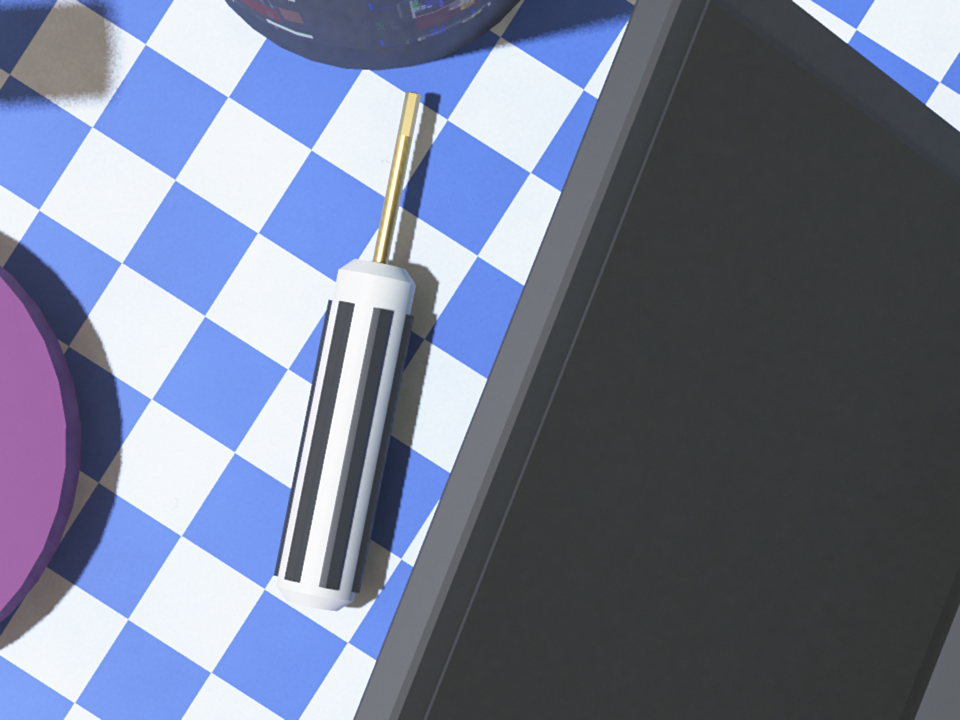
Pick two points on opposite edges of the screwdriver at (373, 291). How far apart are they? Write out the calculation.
Physical span ≈ 11.8 cm
Opposite edges: (312, 607), (413, 92)
Apparent span = √((413 − 312)² + (607 − 92)²) = 525 px
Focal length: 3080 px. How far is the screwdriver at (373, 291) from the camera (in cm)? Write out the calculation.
Depth = focal length × physical span / apparent span = 3080 × 11.8 / 525 = 69.2 cm
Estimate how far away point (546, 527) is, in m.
0.525
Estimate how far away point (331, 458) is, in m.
0.684
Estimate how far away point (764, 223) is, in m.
0.555
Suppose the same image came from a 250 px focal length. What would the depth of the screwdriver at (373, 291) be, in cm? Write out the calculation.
Depth = focal length × physical span / apparent span = 250 × 11.8 / 525 = 5.6 cm
